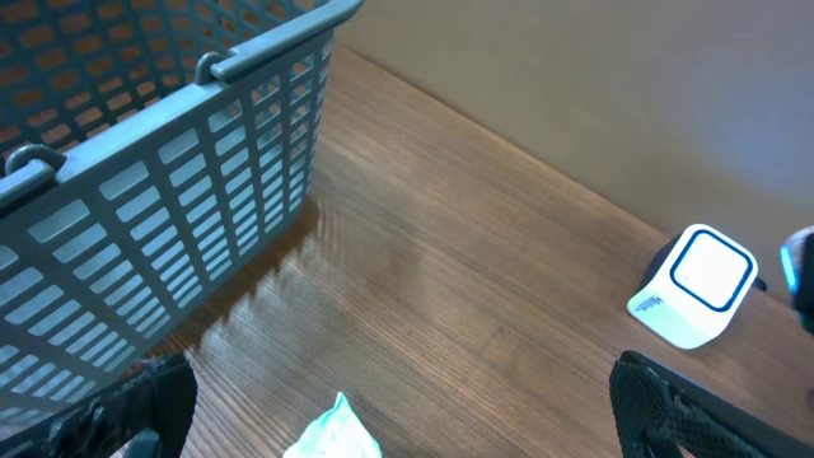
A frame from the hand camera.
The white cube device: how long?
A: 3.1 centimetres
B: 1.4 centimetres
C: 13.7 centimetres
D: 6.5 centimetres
C: 13.7 centimetres
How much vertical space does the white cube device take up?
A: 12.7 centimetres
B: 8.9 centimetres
B: 8.9 centimetres
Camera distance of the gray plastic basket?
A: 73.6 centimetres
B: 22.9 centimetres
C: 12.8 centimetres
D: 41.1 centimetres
B: 22.9 centimetres
